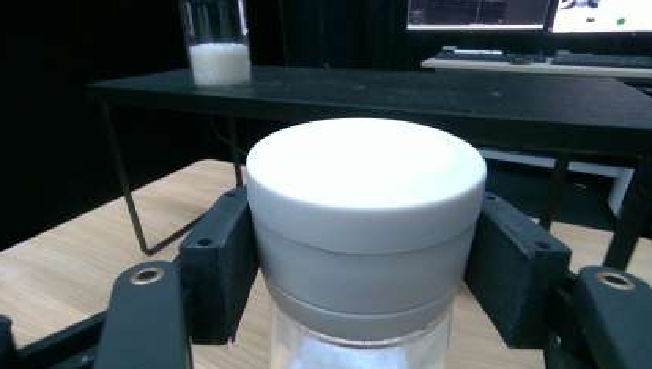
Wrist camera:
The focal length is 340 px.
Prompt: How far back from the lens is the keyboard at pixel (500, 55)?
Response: 154.5 cm

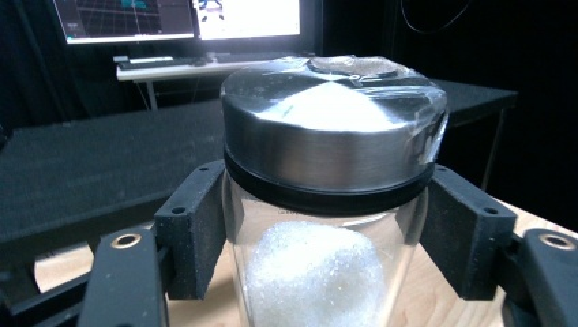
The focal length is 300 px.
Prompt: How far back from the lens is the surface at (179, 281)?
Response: 7.2 cm

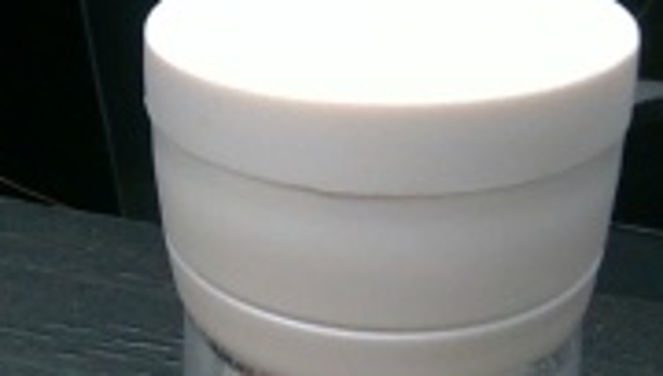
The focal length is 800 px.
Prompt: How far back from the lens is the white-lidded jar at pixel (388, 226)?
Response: 8.3 cm

